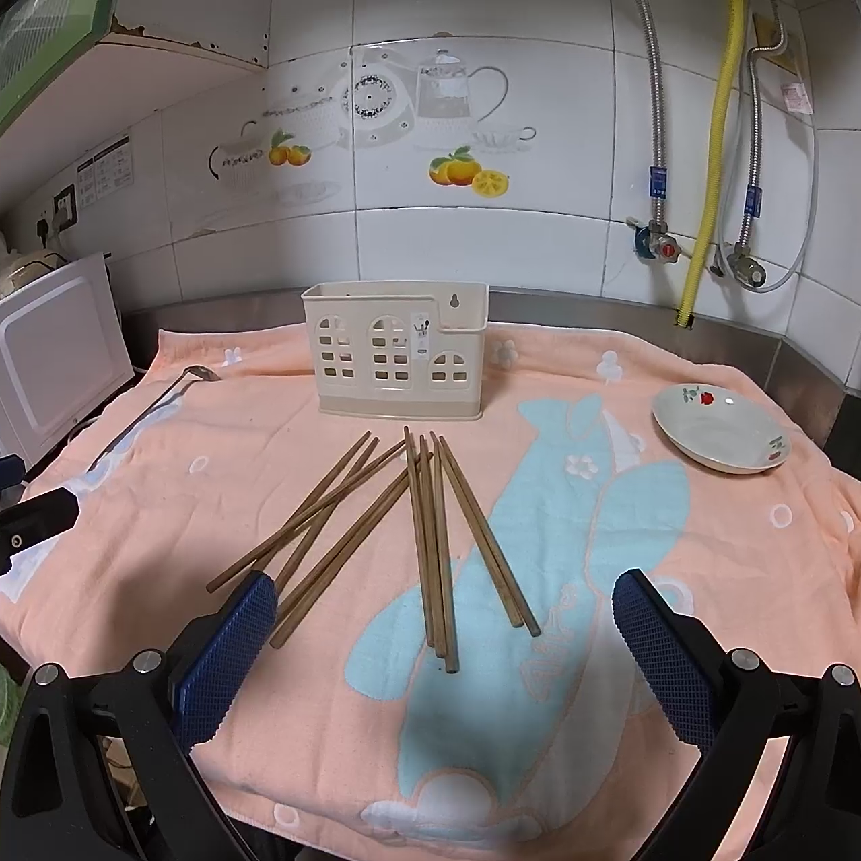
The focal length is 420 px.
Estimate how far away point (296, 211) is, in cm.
47.3
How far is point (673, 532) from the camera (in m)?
0.32
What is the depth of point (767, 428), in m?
0.40
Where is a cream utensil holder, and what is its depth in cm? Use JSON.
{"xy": [396, 351], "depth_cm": 41.6}
